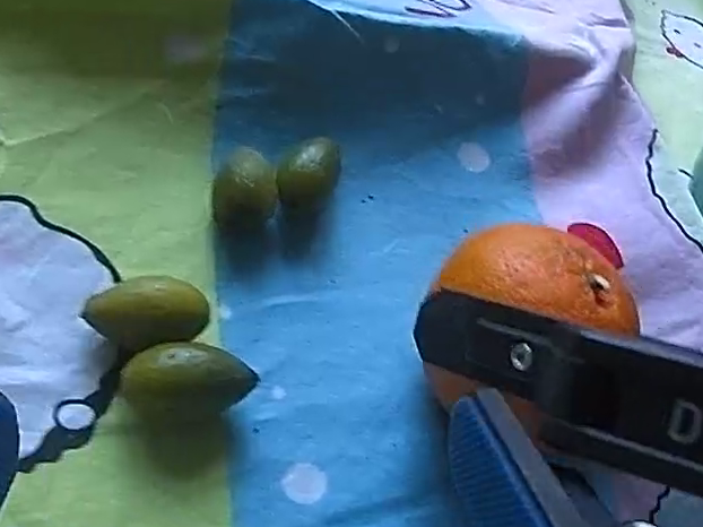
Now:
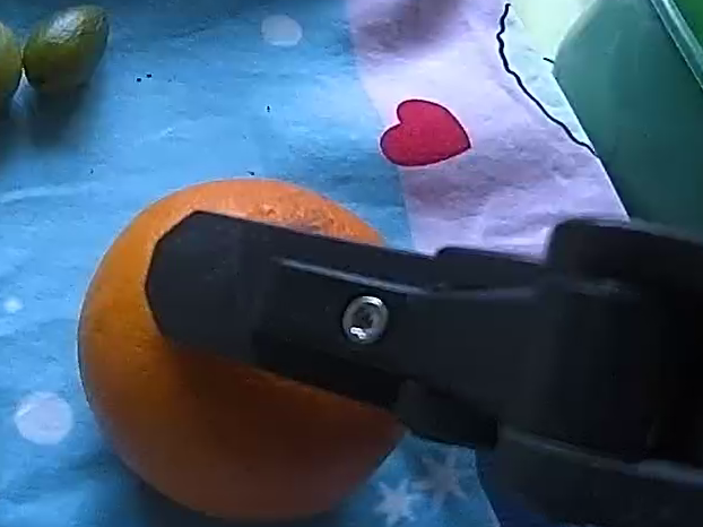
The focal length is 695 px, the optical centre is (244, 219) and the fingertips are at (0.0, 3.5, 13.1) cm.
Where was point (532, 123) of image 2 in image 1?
[673, 243]
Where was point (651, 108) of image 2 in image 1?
out of view
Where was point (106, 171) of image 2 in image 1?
[344, 282]
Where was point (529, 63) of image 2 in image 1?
[672, 187]
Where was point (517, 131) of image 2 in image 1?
[660, 251]
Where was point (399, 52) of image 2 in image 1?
[567, 176]
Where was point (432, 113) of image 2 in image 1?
[593, 235]
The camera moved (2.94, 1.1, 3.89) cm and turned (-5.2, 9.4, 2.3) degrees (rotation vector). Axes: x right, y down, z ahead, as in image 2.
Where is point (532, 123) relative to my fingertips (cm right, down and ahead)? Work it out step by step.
Same point in image 1: (673, 243)
Lens distortion: too large to triangulate
Depth ~ 19.8 cm
Right of the camera ~ 8.8 cm
Down from the camera ~ -2.9 cm
From the fingertips = (right, down, depth) - fingertips = (8.8, -2.9, 19.8) - (0.0, 3.5, 13.1) = (8.8, -6.4, 6.7) cm
Is that point where the fingertips would close? no
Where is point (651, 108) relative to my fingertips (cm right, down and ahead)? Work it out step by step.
Same point in image 1: out of view, so can't triangulate
Depth ~ 17.9 cm
Right of the camera ~ 12.1 cm
Down from the camera ~ -3.3 cm
From the fingertips = (right, down, depth) - fingertips = (12.1, -3.3, 17.9) - (0.0, 3.5, 13.1) = (12.1, -6.8, 4.8) cm
Is that point where the fingertips would close? no
